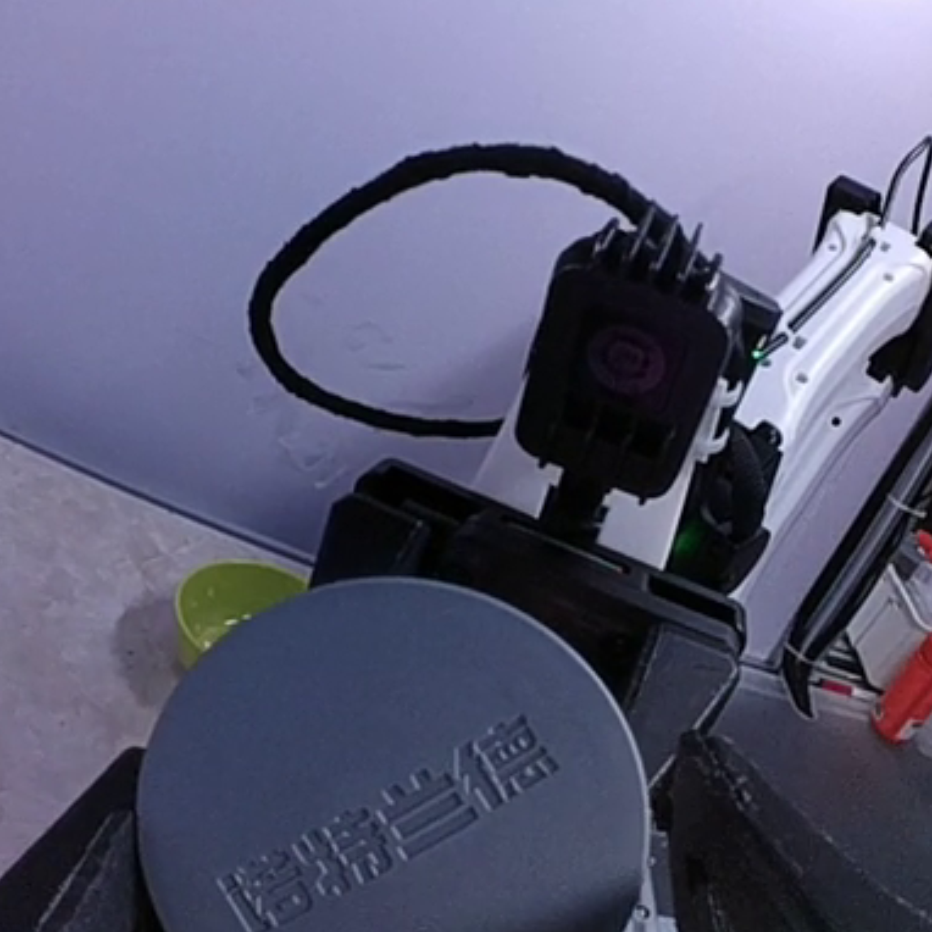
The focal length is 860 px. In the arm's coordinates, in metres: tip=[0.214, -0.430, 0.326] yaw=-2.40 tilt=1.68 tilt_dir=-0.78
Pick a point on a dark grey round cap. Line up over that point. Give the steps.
Dark grey round cap: at (394, 759)
Going straight down, the gripper lands at: (426, 786)
Offset right in the picture ≈ -0.009 m
Offset up in the picture ≈ -0.012 m, after correcting for the viewing angle (in raw pixels, the point is above the landing spot)
Picture right, in the arm's axes = (cos(yaw), sin(yaw)) = (cos(-2.40), sin(-2.40)) = (-0.737, -0.675)
Picture up, in the arm's axes = (-sin(yaw), cos(yaw)) = (0.675, -0.737)
Move = offset right · picture right + offset up · picture up = -0.009 · (-0.737, -0.675) + (-0.012) · (0.675, -0.737) = (-0.001, 0.015) m
New position = tip + move = (0.214, -0.430) + (-0.001, 0.015) = (0.213, -0.415) m
Distance to move = √((-0.001)² + 0.015²) = 0.015 m
Lined up to begin with (within 0.02 m)? 0.015 < 0.02, so yes
